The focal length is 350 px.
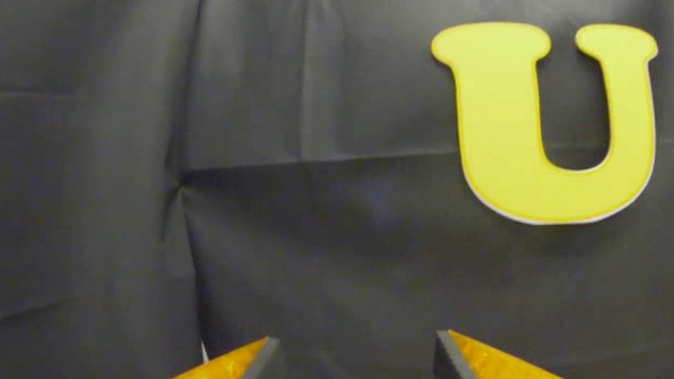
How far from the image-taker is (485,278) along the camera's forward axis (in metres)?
0.466

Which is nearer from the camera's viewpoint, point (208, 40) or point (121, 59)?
point (121, 59)

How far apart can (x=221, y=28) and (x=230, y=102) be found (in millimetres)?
209

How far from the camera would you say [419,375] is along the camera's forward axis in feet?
1.715

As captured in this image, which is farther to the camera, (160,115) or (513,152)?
(160,115)

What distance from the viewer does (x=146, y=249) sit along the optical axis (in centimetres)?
58.0

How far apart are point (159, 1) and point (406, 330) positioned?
90.7 cm

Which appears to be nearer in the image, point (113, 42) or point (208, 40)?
point (113, 42)

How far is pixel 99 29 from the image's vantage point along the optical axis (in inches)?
18.60

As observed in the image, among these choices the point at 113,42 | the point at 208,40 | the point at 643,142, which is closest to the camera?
the point at 643,142

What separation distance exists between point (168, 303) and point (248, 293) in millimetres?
173

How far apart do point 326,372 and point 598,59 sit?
2.607ft

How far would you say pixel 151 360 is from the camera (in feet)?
1.773

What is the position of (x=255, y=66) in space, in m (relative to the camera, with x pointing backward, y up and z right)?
(-0.611, 0.268, -0.160)

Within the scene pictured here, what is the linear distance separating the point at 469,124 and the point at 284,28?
40.4cm

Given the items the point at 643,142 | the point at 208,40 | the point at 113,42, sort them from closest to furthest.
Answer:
the point at 643,142 → the point at 113,42 → the point at 208,40

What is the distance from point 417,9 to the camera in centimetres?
48.2

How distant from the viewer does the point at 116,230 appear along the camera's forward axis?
53.0 cm

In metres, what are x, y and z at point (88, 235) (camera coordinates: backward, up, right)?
(-0.481, -0.091, -0.438)

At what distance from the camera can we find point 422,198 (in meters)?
0.497

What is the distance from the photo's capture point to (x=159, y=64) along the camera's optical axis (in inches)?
23.79

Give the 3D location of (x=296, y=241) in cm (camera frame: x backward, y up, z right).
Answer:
(-59.0, -10.3, -7.2)

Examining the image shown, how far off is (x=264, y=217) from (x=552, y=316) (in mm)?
532
